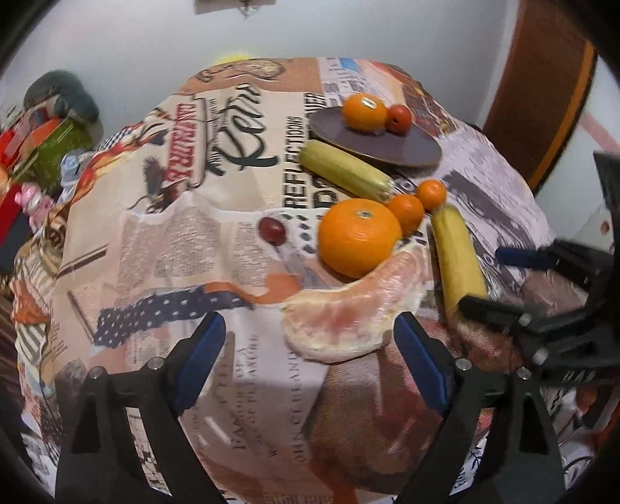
Check whether the dark grape at (272, 231) measures more than 6.3 centimetres from side to side. Write 1 for yes and 0 for no.
Answer:
0
Order the dark grape at (272, 231) and the peeled pomelo segment at (349, 314) by distance to the camera: which is closest?
Answer:
The peeled pomelo segment
